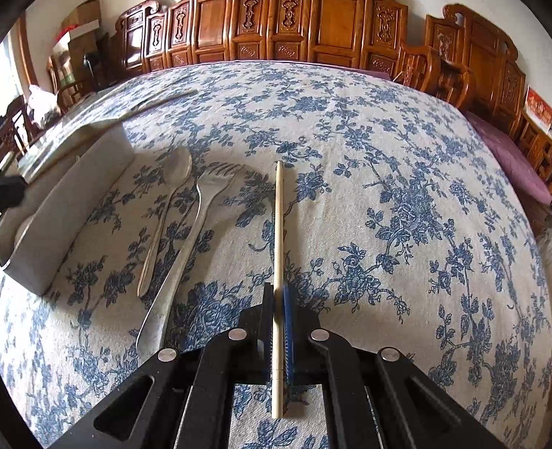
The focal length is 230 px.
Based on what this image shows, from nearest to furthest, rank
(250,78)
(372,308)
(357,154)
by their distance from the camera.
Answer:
1. (372,308)
2. (357,154)
3. (250,78)

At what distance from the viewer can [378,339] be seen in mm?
109

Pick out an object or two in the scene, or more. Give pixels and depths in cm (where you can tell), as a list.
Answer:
- metal spoon (170, 193): 18.2 cm
- metal fork (203, 208): 17.0 cm
- tray (75, 193)
- blue floral cloth (389, 208): 16.9 cm
- pale chopstick (278, 226): 15.4 cm

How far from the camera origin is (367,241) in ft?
0.49

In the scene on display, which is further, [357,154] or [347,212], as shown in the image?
[357,154]

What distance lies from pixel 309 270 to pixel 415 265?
0.08 metres

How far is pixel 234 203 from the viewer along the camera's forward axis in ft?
0.57

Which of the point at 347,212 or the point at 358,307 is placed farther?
the point at 347,212

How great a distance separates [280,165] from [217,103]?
0.636 feet

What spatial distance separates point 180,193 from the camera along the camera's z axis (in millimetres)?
182

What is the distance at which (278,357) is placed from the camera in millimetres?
104

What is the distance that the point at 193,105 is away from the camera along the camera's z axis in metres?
0.31

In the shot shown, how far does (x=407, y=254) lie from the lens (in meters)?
0.14

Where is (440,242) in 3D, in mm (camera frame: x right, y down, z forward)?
(134, 13, 147)

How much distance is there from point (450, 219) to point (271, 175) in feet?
0.56

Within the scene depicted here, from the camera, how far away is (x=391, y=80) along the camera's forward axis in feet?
2.56

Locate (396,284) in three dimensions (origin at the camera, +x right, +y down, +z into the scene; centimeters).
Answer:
(7.9, 3.9, 12.9)

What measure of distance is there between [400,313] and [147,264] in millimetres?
174
